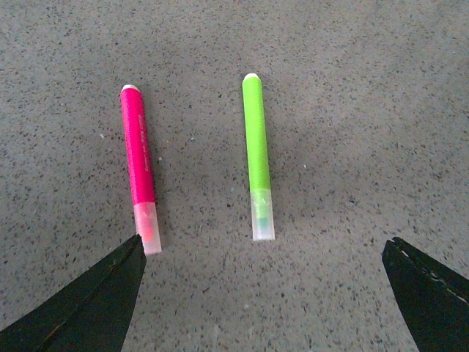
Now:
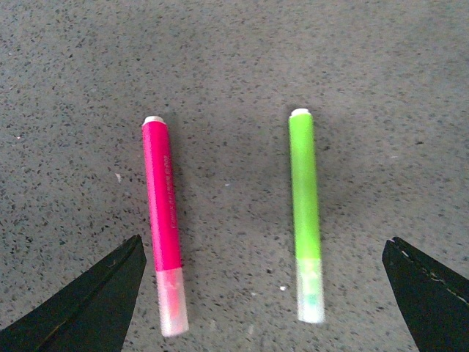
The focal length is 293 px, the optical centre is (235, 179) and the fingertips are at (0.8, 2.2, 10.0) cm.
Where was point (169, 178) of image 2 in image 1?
[143, 132]
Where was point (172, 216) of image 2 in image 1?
[146, 161]
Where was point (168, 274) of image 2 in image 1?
[143, 206]
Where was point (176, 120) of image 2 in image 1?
[149, 90]
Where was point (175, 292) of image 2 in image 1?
[149, 221]
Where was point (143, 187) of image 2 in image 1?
[122, 143]
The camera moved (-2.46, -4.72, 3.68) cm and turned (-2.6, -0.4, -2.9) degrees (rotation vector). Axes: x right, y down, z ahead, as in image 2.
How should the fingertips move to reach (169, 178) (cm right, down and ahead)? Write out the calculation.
Match in image 1: (143, 132)
Lens distortion: small
Without the rotation = (143, 132) rotated by (2.6, 0.4, 2.9) degrees = (147, 114)
Disparity in y = 114 - 178 = -64 px
Pixels from centre = 114 - 179 = -65 px
Depth = (focal length * move down - pixels from centre * move ahead) / disparity = (293 * (-4.72) - (-65) * 3.68) / (-64) = (-1382.96 - (-239.2)) / (-64) = -1143.76 / (-64) = 17.9 cm
Right of the camera = (x - centre x) * depth / focal length = (169 - 235) * 17.9 / 293 = -4.0 cm
Down from the camera = (y - centre y) * depth / focal length = (178 - 179) * 17.9 / 293 = -0.1 cm
From the fingertips = (right, down, depth) - fingertips = (-4.0, -0.1, 17.9) - (0.8, 2.2, 10.0) = (-4.8, -2.3, 7.9) cm
If I closed now, would that point be between the fingertips? no
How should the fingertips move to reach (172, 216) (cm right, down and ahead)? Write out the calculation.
Match in image 1: (146, 161)
Lens distortion: small
Without the rotation = (146, 161) rotated by (2.6, 0.4, 2.9) degrees = (149, 143)
Disparity in y = 143 - 216 = -73 px
Pixels from centre = 143 - 179 = -36 px
Depth = (focal length * move down - pixels from centre * move ahead) / disparity = (293 * (-4.72) - (-36) * 3.68) / (-73) = (-1382.96 - (-132.48)) / (-73) = -1250.48 / (-73) = 17.1 cm
Right of the camera = (x - centre x) * depth / focal length = (172 - 235) * 17.1 / 293 = -3.7 cm
Down from the camera = (y - centre y) * depth / focal length = (216 - 179) * 17.1 / 293 = 2.2 cm
From the fingertips = (right, down, depth) - fingertips = (-3.7, 2.2, 17.1) - (0.8, 2.2, 10.0) = (-4.5, 0.0, 7.1) cm
If I closed now, would that point be between the fingertips? no
